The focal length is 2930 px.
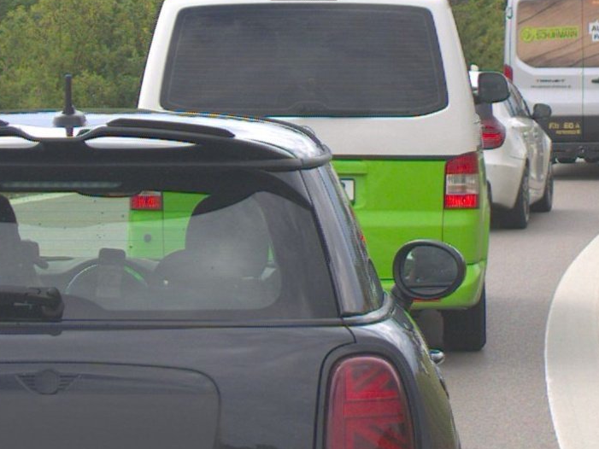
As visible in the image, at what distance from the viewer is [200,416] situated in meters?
5.72

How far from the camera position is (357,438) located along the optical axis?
5853 millimetres

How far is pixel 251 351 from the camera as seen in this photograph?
5.90m

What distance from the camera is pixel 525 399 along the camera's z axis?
1350cm

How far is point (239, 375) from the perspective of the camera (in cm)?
593

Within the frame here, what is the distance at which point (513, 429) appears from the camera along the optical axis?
1250cm

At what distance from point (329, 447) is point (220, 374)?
27 cm

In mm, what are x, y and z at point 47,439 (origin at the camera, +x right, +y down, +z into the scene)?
(-501, 424, 5819)

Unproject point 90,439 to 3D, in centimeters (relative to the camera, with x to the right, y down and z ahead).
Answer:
(-41, 42, 581)

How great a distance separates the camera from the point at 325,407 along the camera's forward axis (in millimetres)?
5850

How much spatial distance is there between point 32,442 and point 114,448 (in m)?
0.20

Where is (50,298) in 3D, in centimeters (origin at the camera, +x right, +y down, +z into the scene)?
(-63, 19, 742)

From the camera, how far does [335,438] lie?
5.85 meters

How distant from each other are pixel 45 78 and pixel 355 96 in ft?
121

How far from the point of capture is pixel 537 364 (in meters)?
15.1
